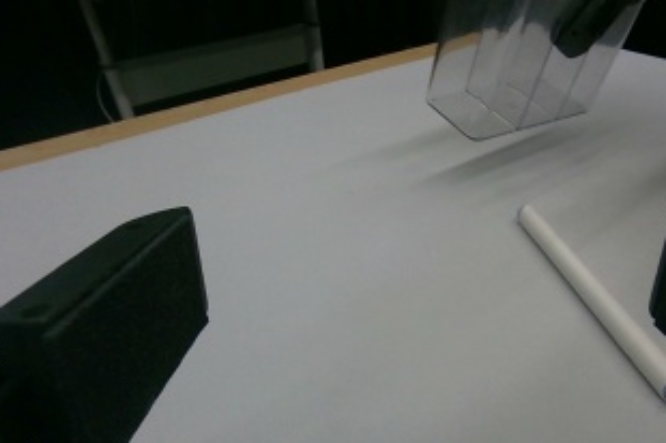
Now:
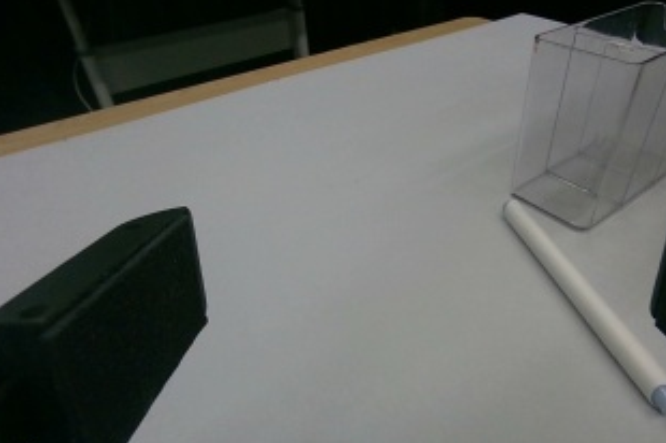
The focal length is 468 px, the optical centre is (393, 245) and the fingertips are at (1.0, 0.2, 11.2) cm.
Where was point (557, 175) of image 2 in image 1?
[567, 181]
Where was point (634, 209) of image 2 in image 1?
[636, 211]
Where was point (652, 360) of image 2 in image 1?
[662, 356]
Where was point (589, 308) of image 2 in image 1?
[600, 306]
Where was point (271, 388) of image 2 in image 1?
[279, 387]
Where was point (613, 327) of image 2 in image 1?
[624, 326]
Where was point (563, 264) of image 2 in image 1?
[575, 265]
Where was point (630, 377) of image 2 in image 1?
[642, 373]
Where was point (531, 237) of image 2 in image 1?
[545, 240]
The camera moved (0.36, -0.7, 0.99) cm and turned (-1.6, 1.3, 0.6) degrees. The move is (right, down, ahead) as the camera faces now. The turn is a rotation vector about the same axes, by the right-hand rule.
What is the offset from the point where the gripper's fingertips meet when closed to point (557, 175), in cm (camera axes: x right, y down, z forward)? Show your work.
In image 1: (567, 181)
Lens distortion: small, but the parallax is too slight for a reliable depth
Estimated depth ≈ 28.1 cm
Right of the camera = (x − centre x) × depth / focal length = (557 − 393) × 28.1 / 468 = 9.8 cm
Down from the camera = (y − centre y) × depth / focal length = (175 − 245) × 28.1 / 468 = -4.2 cm
From the fingertips = (right, down, depth) − fingertips = (9.8, -4.2, 28.1) − (1.0, 0.2, 11.2) = (8.8, -4.4, 16.9) cm
Is that point where the fingertips would close? no
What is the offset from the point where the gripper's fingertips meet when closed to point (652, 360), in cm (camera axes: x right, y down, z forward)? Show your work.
In image 1: (662, 356)
Lens distortion: small
Without the rotation = (662, 356) rotated by (1.6, -1.3, -0.6) degrees = (648, 338)
Disparity in y = 338 − 360 = -22 px
Pixels from centre = 338 − 245 = 93 px
Depth = (focal length × move down − pixels from centre × move ahead) / disparity = (468 × (-0.7) − 93 × 0.99) / (-22) = (-327.6 − 92.07) / (-22) = -419.67 / (-22) = 19.1 cm
Right of the camera = (x − centre x) × depth / focal length = (652 − 393) × 19.1 / 468 = 10.6 cm
Down from the camera = (y − centre y) × depth / focal length = (360 − 245) × 19.1 / 468 = 4.7 cm
From the fingertips = (right, down, depth) − fingertips = (10.6, 4.7, 19.1) − (1.0, 0.2, 11.2) = (9.6, 4.5, 7.9) cm
Is that point where the fingertips would close? no
